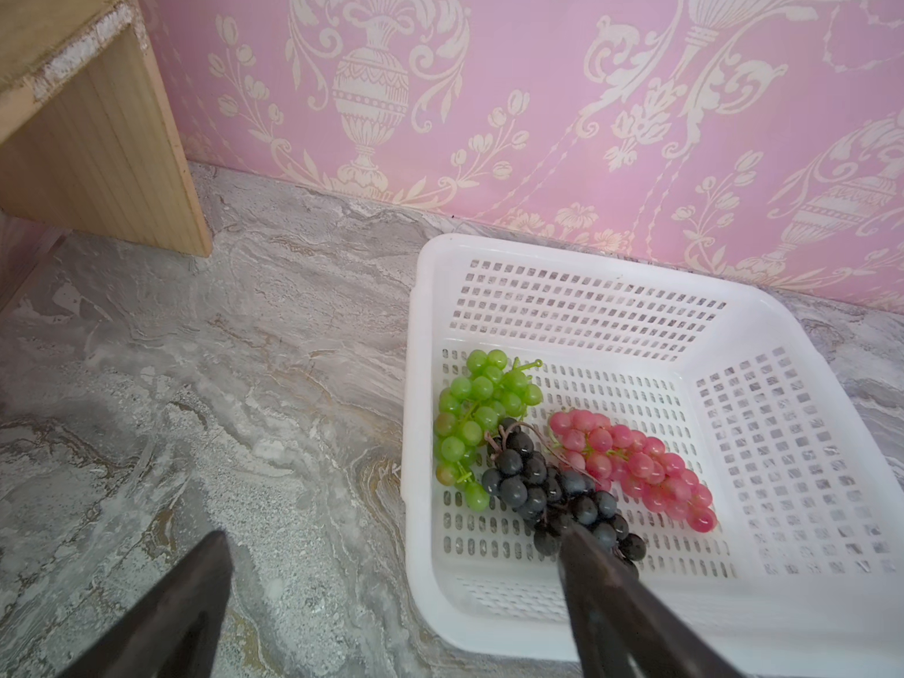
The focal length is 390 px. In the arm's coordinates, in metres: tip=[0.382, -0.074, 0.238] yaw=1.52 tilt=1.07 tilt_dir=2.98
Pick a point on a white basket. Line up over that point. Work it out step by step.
White basket: at (811, 587)
Where the gripper would land: (336, 584)
Offset right in the image: about 0.353 m
Offset up in the image: about -0.003 m
Image right, in the arm's axes = (cos(yaw), sin(yaw)) = (cos(1.52), sin(1.52)) = (0.051, 0.999)
Image up, in the arm's axes = (-sin(yaw), cos(yaw)) = (-0.999, 0.051)
Move = offset right * image right + offset up * image up = 0.353 * (0.051, 0.999) + (-0.003) * (-0.999, 0.051) = (0.021, 0.352) m
Target = tip + move = (0.382, -0.074) + (0.021, 0.352) = (0.403, 0.278) m
Length of the move = sqrt(0.021^2 + 0.352^2) = 0.353 m
Already lined up (within 0.02 m)? 0.353 >= 0.02, so no
